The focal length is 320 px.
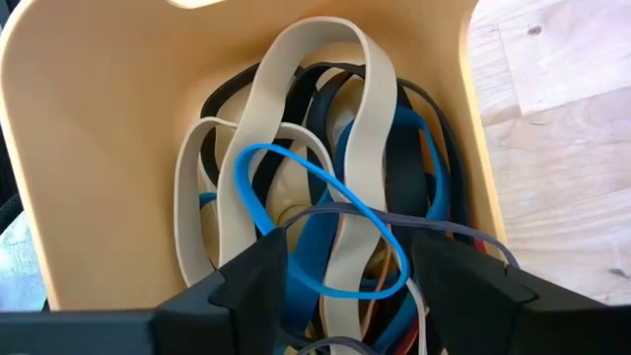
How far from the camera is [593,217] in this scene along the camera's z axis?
154mm

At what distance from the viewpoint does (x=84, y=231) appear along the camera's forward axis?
104 millimetres

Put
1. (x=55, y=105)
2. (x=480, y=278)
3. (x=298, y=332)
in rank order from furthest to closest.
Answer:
(x=298, y=332), (x=55, y=105), (x=480, y=278)

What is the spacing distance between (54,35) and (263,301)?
10.1 centimetres

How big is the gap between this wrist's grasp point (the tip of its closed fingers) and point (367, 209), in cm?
1.2

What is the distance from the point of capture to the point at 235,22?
0.123 m

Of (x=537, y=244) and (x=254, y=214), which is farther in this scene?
(x=537, y=244)

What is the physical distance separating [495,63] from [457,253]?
115mm

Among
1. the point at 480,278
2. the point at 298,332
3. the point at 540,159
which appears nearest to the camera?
the point at 480,278

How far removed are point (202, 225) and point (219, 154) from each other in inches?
1.43

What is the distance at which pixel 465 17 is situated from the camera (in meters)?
0.099

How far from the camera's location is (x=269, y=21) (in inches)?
4.96

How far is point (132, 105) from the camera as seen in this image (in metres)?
0.130

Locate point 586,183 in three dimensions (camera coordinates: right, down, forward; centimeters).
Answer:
(13.0, 0.1, 15.3)

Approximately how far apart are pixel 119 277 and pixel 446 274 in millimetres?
109

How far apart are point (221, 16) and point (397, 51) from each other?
0.243 ft

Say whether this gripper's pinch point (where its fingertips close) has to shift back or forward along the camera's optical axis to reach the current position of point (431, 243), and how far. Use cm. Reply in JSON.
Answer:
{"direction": "back", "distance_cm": 1.9}

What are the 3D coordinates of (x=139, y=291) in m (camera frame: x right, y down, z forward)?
(-0.068, 0.042, 0.120)

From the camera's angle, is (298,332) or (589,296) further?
(589,296)

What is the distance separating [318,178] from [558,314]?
0.334ft

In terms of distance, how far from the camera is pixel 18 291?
0.517 ft

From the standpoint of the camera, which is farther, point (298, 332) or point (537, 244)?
point (537, 244)

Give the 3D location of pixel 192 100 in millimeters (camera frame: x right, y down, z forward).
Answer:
(-61, -40, 155)

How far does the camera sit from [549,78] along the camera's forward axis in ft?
0.497

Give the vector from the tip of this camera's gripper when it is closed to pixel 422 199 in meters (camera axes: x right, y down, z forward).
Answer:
(0.032, -0.012, 0.019)

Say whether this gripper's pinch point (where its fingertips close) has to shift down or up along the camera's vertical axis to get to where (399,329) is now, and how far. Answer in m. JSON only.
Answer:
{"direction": "down", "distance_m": 0.040}

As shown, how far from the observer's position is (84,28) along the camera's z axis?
100 mm
